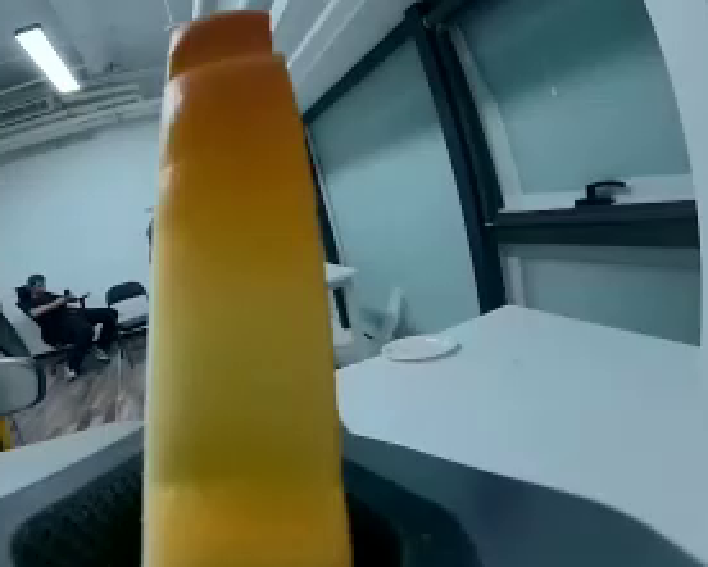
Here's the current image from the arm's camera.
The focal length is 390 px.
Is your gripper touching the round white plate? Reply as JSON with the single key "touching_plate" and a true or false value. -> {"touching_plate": false}
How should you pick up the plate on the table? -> Grip it gently by the rim and keep it level as you lift it.
From this vantage point, how far off is the small plate at pixel (419, 347) (cm)? A rough figure will do. Spell it out. -> ninety-eight centimetres
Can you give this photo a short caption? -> View across a white tabletop by frosted windows
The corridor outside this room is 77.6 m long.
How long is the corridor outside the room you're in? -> 77.6 m
Pixel (393, 296): how much farther than pixel (491, 91) (cm)? A rough figure will do. Spell it out. -> one hundred fourteen centimetres
